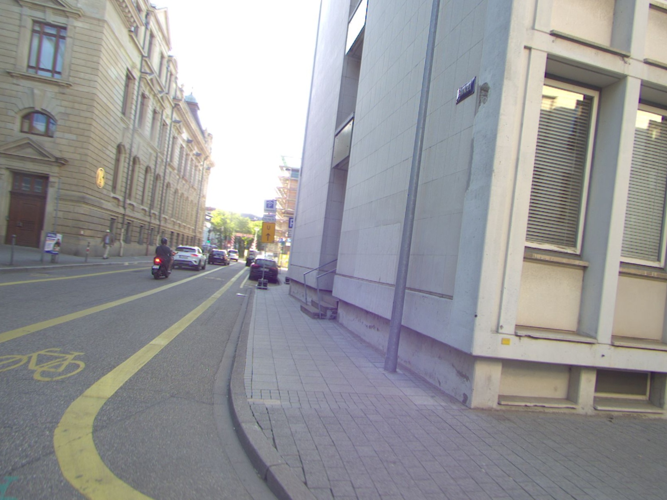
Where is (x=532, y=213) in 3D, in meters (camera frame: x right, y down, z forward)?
(2.30, -0.40, 4.85)

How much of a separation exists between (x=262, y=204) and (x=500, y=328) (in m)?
14.8

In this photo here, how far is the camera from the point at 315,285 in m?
12.0

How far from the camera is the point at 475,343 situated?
4.40 metres

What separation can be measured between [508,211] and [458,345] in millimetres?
1519

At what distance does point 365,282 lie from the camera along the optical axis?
311 inches

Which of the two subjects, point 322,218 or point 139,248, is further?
point 139,248

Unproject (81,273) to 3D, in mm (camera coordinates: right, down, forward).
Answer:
(-9972, 878, 15950)

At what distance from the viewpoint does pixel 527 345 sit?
456cm

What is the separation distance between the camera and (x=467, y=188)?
490 cm

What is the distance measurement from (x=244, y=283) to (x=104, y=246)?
11.6 metres

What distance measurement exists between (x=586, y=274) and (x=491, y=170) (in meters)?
1.86

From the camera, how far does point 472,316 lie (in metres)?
4.45

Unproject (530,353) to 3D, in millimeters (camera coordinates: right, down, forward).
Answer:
(2158, 1097, 4554)

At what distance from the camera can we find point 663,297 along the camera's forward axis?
5353 mm

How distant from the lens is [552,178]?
5.01 metres

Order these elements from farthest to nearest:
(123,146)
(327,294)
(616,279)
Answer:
(123,146), (327,294), (616,279)

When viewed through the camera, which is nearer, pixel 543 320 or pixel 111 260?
pixel 543 320

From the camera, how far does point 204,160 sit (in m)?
61.9

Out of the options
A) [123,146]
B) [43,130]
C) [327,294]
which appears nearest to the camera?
[327,294]

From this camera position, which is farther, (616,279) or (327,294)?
(327,294)

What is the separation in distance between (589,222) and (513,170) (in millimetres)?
1393

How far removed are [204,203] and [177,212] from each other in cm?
1738
